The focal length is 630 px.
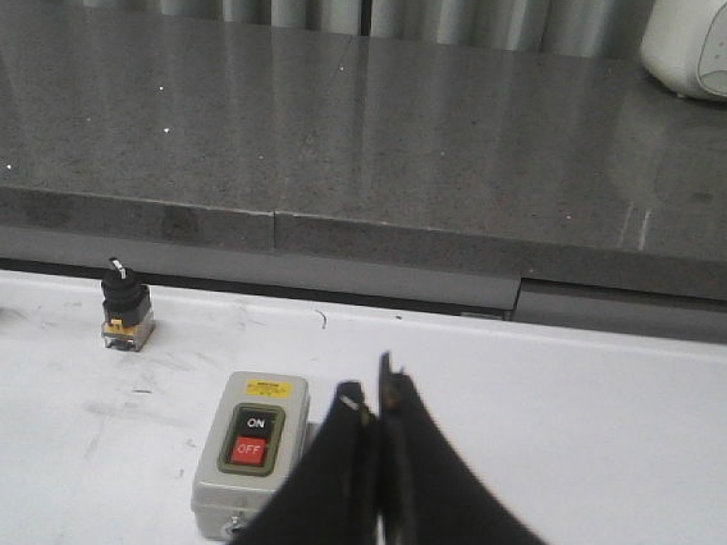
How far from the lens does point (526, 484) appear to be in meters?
0.44

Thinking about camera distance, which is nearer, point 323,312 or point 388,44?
point 323,312

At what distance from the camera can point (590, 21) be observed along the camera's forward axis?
3.375 feet

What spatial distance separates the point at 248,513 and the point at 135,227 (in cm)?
28.9

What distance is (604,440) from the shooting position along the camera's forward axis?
48.0 cm

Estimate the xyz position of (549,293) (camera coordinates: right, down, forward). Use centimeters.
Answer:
(16.9, 1.9, 57.5)

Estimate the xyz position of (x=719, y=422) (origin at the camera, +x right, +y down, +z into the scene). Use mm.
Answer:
(281, 118, 505)

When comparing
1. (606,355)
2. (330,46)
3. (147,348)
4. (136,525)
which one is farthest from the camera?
(330,46)

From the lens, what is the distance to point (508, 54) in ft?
3.33

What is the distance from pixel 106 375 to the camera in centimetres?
49.7

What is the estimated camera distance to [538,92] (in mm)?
862

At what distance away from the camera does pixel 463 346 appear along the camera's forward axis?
1.829 feet

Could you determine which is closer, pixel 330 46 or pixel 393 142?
pixel 393 142

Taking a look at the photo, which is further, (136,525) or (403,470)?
(136,525)

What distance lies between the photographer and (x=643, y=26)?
1042mm

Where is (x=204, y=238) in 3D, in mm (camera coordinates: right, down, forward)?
(-141, -30, 556)

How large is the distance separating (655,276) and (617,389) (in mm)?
101

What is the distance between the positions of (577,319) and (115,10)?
0.90 meters

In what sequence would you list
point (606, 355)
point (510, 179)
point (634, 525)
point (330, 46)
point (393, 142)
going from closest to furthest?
point (634, 525)
point (606, 355)
point (510, 179)
point (393, 142)
point (330, 46)

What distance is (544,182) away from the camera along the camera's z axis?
62.7 centimetres

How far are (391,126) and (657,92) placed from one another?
0.44 metres

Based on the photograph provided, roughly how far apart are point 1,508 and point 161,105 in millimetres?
464

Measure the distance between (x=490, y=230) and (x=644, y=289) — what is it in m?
0.14
